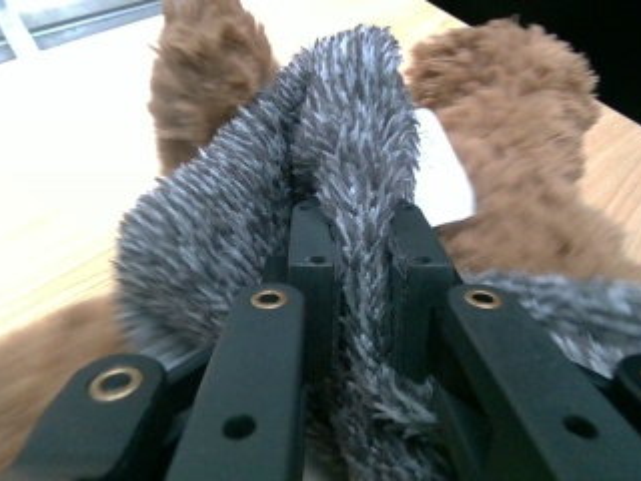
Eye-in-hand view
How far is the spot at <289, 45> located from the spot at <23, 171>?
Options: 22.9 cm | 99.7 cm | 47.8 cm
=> 22.9 cm
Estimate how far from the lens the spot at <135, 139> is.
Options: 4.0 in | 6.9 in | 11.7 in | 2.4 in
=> 11.7 in
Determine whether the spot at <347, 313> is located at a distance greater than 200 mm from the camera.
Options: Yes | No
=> No
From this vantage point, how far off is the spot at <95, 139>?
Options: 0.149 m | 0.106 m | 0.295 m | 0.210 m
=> 0.295 m
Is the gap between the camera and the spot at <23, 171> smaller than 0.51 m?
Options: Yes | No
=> Yes
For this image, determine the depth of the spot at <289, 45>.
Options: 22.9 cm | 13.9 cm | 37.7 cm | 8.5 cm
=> 37.7 cm
